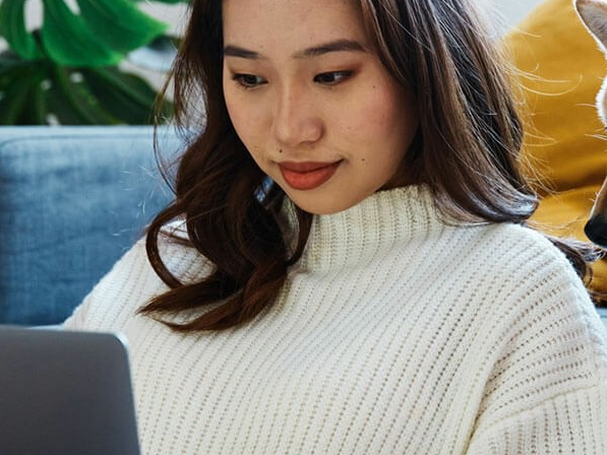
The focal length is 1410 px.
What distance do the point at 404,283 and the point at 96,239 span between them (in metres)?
0.77

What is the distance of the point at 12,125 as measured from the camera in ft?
7.85

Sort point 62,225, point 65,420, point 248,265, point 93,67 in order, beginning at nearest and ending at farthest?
point 65,420, point 248,265, point 62,225, point 93,67

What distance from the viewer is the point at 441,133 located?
3.81ft

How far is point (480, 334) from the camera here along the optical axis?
105 centimetres

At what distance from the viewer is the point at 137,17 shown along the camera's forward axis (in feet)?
6.81

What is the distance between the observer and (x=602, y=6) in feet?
4.00

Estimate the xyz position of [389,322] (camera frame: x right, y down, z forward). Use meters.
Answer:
(0.07, 0.07, 1.10)

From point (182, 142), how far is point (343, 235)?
279 millimetres

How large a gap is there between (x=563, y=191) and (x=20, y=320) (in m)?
0.70

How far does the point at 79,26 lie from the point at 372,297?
1086 millimetres

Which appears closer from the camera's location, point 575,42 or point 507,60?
point 507,60

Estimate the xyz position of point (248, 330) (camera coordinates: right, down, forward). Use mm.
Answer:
(-46, 87, 1182)

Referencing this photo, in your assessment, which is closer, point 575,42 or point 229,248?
point 229,248

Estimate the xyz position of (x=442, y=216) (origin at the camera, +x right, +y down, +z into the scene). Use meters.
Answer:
(0.12, -0.01, 1.19)

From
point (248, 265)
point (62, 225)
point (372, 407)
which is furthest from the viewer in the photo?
point (62, 225)

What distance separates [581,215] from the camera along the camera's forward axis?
1.73 meters

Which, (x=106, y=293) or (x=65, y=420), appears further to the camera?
(x=106, y=293)

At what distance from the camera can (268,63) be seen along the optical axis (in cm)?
114

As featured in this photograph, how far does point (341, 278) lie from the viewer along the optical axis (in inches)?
47.3

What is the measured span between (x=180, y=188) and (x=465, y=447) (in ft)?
1.41

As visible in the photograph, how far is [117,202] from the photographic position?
73.5 inches

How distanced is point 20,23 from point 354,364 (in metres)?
1.24
